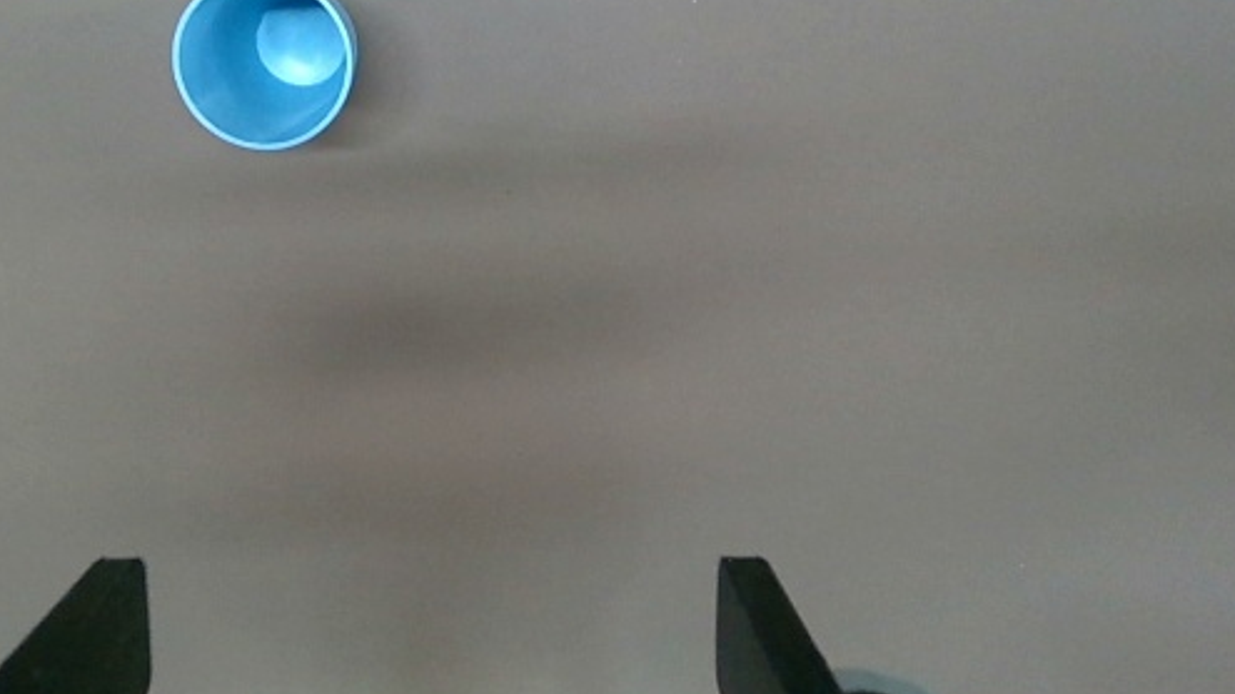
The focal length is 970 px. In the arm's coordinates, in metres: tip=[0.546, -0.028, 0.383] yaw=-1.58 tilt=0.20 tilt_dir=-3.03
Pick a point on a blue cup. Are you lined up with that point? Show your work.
Blue cup: pixel (265, 41)
Where the gripper would land: (459, 125)
Error right in the image ≈ -0.103 m
Error up in the image ≈ 0.050 m
Image right, in the arm's axes = (cos(yaw), sin(yaw)) = (cos(-1.58), sin(-1.58)) = (-0.009, -1.000)
Image up, in the arm's axes = (-sin(yaw), cos(yaw)) = (1.000, -0.009)
Move = error right × image right + error up × image up = -0.103 × (-0.009, -1.000) + 0.050 × (1.000, -0.009) = (0.051, 0.103) m
Goal = tip + move = (0.546, -0.028) + (0.051, 0.103) = (0.597, 0.075) m
Distance to move = √(0.051² + 0.103²) = 0.115 m
Lined up (within 0.02 m)? 0.115 ≥ 0.02, so no
